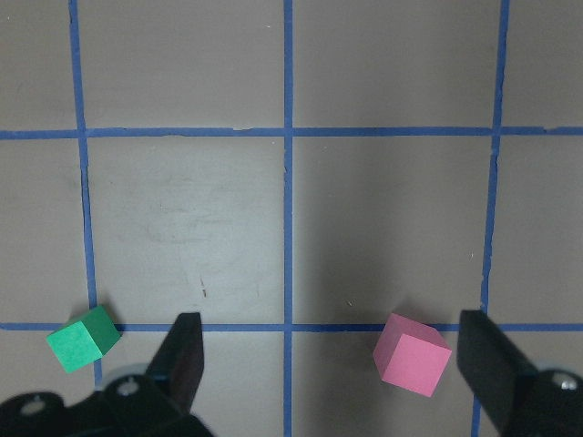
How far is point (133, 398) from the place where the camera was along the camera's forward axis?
0.095 metres

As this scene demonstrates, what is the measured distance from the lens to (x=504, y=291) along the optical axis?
513mm

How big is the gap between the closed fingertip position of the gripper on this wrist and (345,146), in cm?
35.2

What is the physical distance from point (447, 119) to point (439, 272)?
0.179 metres

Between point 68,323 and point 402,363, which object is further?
point 68,323

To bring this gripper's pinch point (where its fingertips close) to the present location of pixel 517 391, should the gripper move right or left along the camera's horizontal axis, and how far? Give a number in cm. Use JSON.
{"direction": "right", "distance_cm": 4.3}

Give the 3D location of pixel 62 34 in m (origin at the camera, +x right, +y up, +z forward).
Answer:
(-0.262, 0.203, 0.470)

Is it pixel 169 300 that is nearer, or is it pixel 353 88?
pixel 353 88

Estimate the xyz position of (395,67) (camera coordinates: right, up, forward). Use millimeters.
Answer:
(108, 167, 475)

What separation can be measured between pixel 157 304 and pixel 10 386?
0.720 feet

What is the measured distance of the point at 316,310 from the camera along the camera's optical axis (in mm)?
517

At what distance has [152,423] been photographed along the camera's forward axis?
82mm

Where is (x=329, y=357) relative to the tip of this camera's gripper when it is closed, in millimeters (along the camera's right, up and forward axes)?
(26, -134, 366)

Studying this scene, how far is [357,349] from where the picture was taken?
0.524 m

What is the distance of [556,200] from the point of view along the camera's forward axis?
49.8 cm

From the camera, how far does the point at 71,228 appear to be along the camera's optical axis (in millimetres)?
502

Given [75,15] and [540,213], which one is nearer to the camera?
[75,15]

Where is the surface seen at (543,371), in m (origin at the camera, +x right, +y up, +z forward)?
(0.060, -0.038, 0.104)

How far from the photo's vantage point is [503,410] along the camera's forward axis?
0.363 feet

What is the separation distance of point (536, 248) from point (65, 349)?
55.2cm

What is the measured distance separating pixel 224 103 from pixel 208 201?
0.374 feet

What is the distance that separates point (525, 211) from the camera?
499mm

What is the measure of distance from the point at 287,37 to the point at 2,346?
1.663 feet

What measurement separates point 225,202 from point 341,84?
0.619ft

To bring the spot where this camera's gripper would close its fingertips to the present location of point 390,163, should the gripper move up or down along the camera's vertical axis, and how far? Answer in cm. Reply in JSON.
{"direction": "up", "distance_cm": 10.0}
